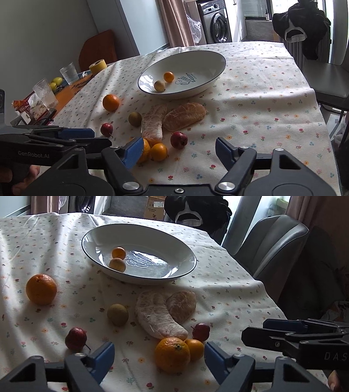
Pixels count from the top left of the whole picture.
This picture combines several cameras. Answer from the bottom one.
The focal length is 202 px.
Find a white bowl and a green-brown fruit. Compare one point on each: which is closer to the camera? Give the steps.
White bowl: at (179, 249), depth ≈ 40.4 cm
Green-brown fruit: at (117, 314), depth ≈ 24.2 cm
Depths: 24.2 < 40.4
Answer: green-brown fruit
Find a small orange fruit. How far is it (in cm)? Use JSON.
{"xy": [194, 348], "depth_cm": 22.9}
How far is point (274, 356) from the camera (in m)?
0.268
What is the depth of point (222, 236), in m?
1.350
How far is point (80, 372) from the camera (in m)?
0.078
